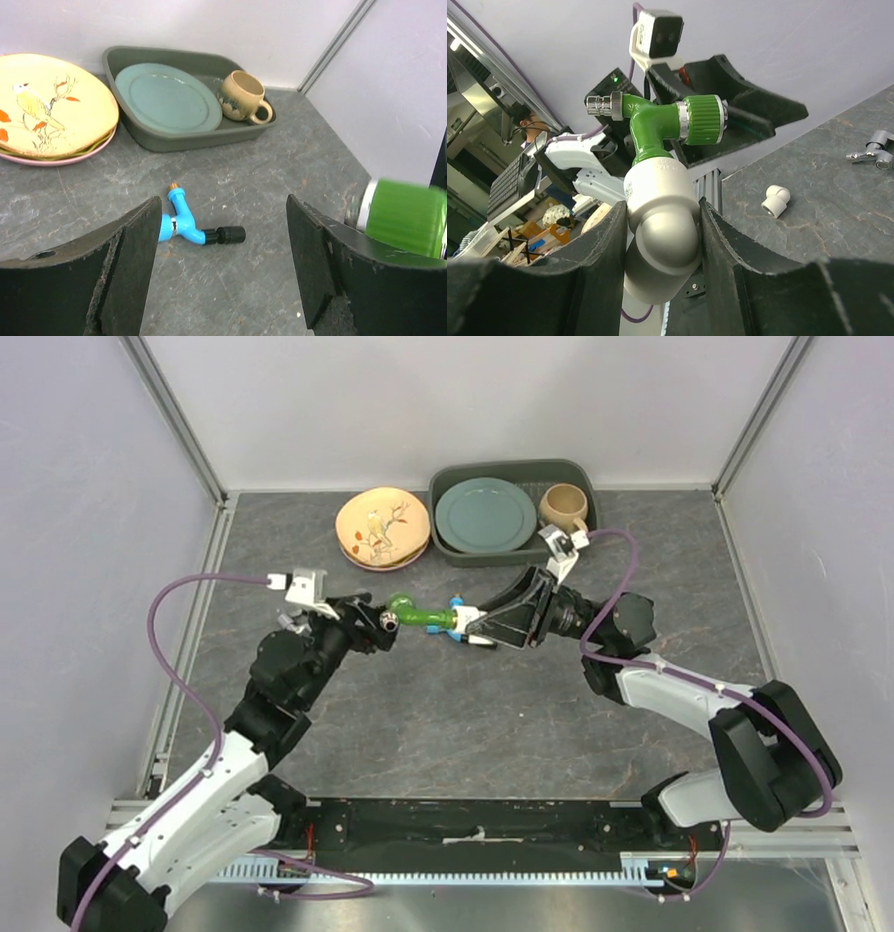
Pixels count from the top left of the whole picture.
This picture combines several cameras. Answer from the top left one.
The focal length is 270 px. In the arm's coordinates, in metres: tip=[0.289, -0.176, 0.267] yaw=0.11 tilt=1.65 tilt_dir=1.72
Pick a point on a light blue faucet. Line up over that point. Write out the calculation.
Light blue faucet: pixel (185, 224)
Spot straight below the gripper: (139, 325)
Error right in the image ≈ 0.032 m
Error up in the image ≈ 0.126 m
Image right, in the arm's axes = (cos(yaw), sin(yaw)) = (cos(0.11), sin(0.11)) = (0.994, 0.110)
Image up, in the arm's axes = (-sin(yaw), cos(yaw)) = (-0.110, 0.994)
Move = error right * image right + error up * image up = 0.032 * (0.994, 0.110) + 0.126 * (-0.110, 0.994) = (0.018, 0.129) m
Target = tip + move = (0.289, -0.176) + (0.018, 0.129) = (0.307, -0.047) m
Length of the move = sqrt(0.018^2 + 0.129^2) = 0.130 m
Lined up to begin with (within 0.02 m)? 0.130 >= 0.02, so no
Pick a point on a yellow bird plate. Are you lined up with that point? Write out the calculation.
Yellow bird plate: pixel (41, 105)
Spot straight below the gripper: (139, 325)
Error right in the image ≈ -0.215 m
Error up in the image ≈ 0.266 m
Image right, in the arm's axes = (cos(yaw), sin(yaw)) = (cos(0.11), sin(0.11)) = (0.994, 0.110)
Image up, in the arm's axes = (-sin(yaw), cos(yaw)) = (-0.110, 0.994)
Move = error right * image right + error up * image up = -0.215 * (0.994, 0.110) + 0.266 * (-0.110, 0.994) = (-0.243, 0.241) m
Target = tip + move = (0.289, -0.176) + (-0.243, 0.241) = (0.046, 0.065) m
Length of the move = sqrt((-0.243)^2 + 0.241^2) = 0.342 m
Lined up (within 0.02 m)? 0.342 >= 0.02, so no
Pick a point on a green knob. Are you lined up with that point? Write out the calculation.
Green knob: pixel (405, 217)
Spot straight below the gripper: (139, 325)
Error right in the image ≈ 0.044 m
Error up in the image ≈ -0.036 m (measured parallel to the ground, though from here the point appears above the landing spot)
Image right, in the arm's axes = (cos(yaw), sin(yaw)) = (cos(0.11), sin(0.11)) = (0.994, 0.110)
Image up, in the arm's axes = (-sin(yaw), cos(yaw)) = (-0.110, 0.994)
Move = error right * image right + error up * image up = 0.044 * (0.994, 0.110) + (-0.036) * (-0.110, 0.994) = (0.048, -0.031) m
Target = tip + move = (0.289, -0.176) + (0.048, -0.031) = (0.337, -0.207) m
Length of the move = sqrt(0.048^2 + (-0.031)^2) = 0.057 m
Lined up (within 0.02 m)? 0.057 >= 0.02, so no
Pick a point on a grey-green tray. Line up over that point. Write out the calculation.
Grey-green tray: pixel (181, 144)
Spot straight below the gripper: (139, 325)
Error right in the image ≈ 0.005 m
Error up in the image ≈ 0.280 m
Image right, in the arm's axes = (cos(yaw), sin(yaw)) = (cos(0.11), sin(0.11)) = (0.994, 0.110)
Image up, in the arm's axes = (-sin(yaw), cos(yaw)) = (-0.110, 0.994)
Move = error right * image right + error up * image up = 0.005 * (0.994, 0.110) + 0.280 * (-0.110, 0.994) = (-0.026, 0.279) m
Target = tip + move = (0.289, -0.176) + (-0.026, 0.279) = (0.263, 0.103) m
Length of the move = sqrt((-0.026)^2 + 0.279^2) = 0.280 m
Lined up to begin with (within 0.02 m)? 0.280 >= 0.02, so no
